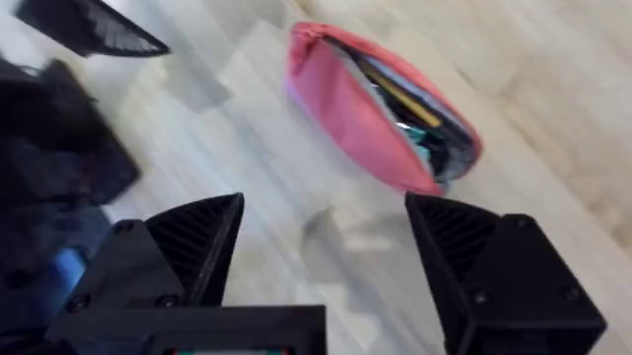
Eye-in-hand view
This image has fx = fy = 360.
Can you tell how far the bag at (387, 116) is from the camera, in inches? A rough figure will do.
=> 13 in
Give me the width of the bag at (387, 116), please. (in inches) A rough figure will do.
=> 4 in
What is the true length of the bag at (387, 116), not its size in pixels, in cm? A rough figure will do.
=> 22 cm
